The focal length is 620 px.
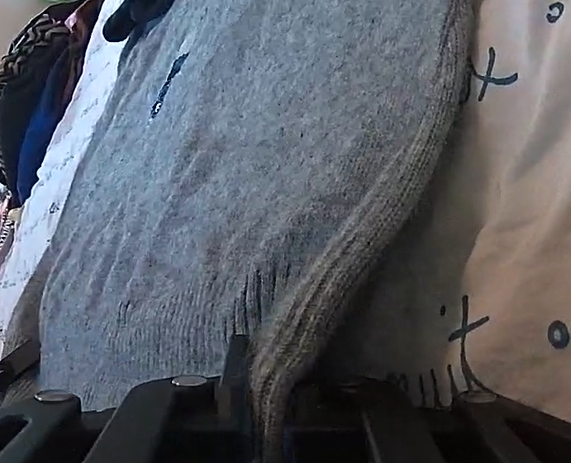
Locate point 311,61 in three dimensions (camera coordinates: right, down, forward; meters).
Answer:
(0.010, -0.060, 0.213)

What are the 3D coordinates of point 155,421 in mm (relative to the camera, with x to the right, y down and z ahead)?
(-18, 27, 83)

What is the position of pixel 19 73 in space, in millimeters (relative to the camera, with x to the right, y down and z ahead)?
(-417, -246, 888)

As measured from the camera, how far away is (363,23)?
0.634ft

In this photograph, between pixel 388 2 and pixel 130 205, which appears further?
pixel 130 205

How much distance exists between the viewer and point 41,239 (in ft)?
1.911

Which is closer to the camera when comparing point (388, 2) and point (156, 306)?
point (388, 2)

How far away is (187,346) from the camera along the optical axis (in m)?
0.200

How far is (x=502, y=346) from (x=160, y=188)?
0.220 m

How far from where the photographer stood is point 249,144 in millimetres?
228

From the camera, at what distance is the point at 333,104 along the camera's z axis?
18.7 centimetres

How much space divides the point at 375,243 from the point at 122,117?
37.7 centimetres

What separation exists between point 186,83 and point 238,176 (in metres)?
0.134

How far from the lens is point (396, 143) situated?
0.147 metres

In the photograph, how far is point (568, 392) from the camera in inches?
3.76

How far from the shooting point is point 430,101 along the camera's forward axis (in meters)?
0.141

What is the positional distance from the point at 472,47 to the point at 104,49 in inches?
26.59

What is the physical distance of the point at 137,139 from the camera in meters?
0.387

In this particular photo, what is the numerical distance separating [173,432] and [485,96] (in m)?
0.096

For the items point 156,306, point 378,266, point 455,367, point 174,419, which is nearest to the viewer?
point 174,419

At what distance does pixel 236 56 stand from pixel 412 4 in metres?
0.132

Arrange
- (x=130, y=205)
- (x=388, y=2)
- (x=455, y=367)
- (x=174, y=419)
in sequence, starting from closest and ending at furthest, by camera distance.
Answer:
1. (x=174, y=419)
2. (x=455, y=367)
3. (x=388, y=2)
4. (x=130, y=205)

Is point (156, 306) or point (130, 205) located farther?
point (130, 205)
